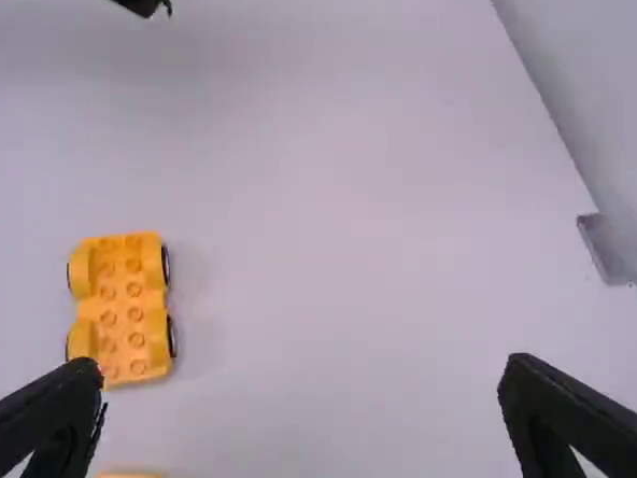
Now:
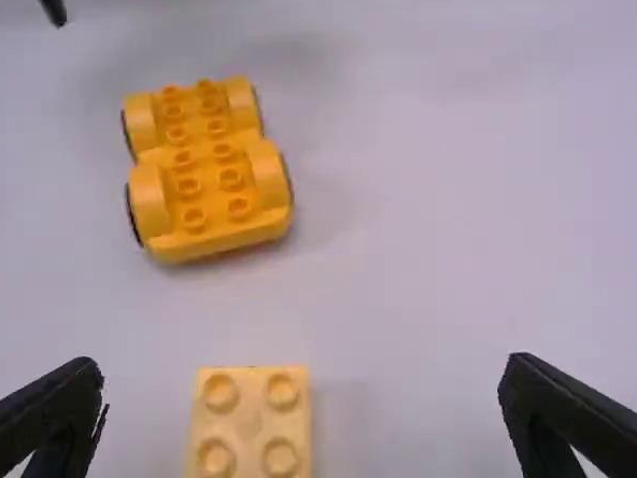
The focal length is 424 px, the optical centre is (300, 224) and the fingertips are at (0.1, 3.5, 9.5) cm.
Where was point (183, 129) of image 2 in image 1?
[110, 286]
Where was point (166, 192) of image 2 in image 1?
[92, 347]
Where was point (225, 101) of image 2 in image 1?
[141, 262]
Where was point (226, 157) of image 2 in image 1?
[135, 320]
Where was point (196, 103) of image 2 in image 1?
[121, 261]
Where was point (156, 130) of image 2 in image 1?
[90, 286]
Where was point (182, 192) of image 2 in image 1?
[103, 345]
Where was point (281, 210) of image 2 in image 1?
[162, 368]
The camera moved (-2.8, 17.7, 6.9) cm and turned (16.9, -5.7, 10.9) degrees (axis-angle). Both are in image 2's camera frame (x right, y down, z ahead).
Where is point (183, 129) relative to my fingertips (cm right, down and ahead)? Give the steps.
In image 1: (110, 286)
Lens distortion: small
Corrected for the turn = (110, 286) rotated by (-16.9, 5.7, -10.9) degrees = (170, 452)
Shift in y = 452 − 129 = 323 px
Pixels from centre = 452 − 224 = 228 px
Depth = (focal length × move down − pixels from centre × move ahead) ÷ shift = (424 × 17.7 − 228 × 6.9) ÷ 323 = (7504.8 − 1573.2) ÷ 323 = 5931.6 ÷ 323 = 18.4 cm
Right of the camera = (x − centre x) × depth ÷ focal length = (183 − 300) × 18.4 ÷ 424 = -5.1 cm
Down from the camera = (y − centre y) × depth ÷ focal length = (129 − 224) × 18.4 ÷ 424 = -4.1 cm
Offset = (right, down, depth) − fingertips = (-5.1, -4.1, 18.4) − (0.1, 3.5, 9.5) = (-5.2, -7.6, 8.9) cm
Between the fingers? no
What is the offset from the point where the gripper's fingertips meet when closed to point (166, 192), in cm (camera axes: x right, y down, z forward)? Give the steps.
In image 1: (92, 347)
Lens distortion: small
Corrected for the turn = (92, 347) rotated by (-16.9, 5.7, -10.9) degrees = (156, 530)
Shift in y = 530 − 192 = 338 px
Pixels from centre = 530 − 224 = 306 px
Depth = (focal length × move down − pixels from centre × move ahead) ÷ shift = (424 × 17.7 − 306 × 6.9) ÷ 338 = (7504.8 − 2111.4) ÷ 338 = 5393.4 ÷ 338 = 16.0 cm
Right of the camera = (x − centre x) × depth ÷ focal length = (166 − 300) × 16.0 ÷ 424 = -5.1 cm
Down from the camera = (y − centre y) × depth ÷ focal length = (192 − 224) × 16.0 ÷ 424 = -1.2 cm
Offset = (right, down, depth) − fingertips = (-5.1, -1.2, 16.0) − (0.1, 3.5, 9.5) = (-5.2, -4.7, 6.5) cm
Between the fingers? no
